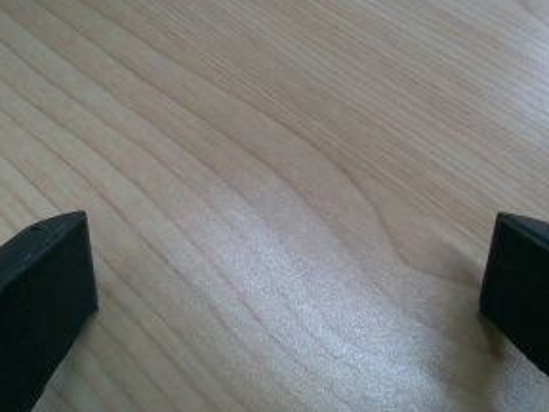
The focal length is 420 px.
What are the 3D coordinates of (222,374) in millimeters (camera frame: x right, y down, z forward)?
(-12, 37, 91)

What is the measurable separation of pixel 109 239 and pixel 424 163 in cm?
8.7

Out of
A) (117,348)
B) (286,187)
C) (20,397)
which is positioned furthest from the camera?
(286,187)

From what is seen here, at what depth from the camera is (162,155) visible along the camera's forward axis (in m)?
0.12

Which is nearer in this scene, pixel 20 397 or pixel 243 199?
pixel 20 397

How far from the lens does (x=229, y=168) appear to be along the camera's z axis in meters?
0.11

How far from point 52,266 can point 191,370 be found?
39 mm

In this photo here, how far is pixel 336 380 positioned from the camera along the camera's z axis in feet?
0.30

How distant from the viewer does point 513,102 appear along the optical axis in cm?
12.9

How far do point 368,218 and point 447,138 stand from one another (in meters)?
0.04

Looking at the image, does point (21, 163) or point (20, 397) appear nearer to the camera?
point (20, 397)

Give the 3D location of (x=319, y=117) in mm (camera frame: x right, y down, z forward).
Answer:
(13, -26, 123)

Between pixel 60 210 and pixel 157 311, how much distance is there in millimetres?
38

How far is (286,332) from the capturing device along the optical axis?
0.10 metres

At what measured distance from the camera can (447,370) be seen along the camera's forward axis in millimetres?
94

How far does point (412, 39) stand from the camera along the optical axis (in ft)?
0.46

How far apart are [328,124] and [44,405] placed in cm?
10.0

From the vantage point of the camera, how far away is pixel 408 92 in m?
0.13

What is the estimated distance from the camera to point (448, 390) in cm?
9.2

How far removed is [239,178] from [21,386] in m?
0.07

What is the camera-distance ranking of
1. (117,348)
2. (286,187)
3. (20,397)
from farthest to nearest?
(286,187), (117,348), (20,397)

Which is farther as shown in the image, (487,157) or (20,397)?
(487,157)

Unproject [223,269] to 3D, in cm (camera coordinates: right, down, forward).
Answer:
(-1.2, 1.6, 10.1)
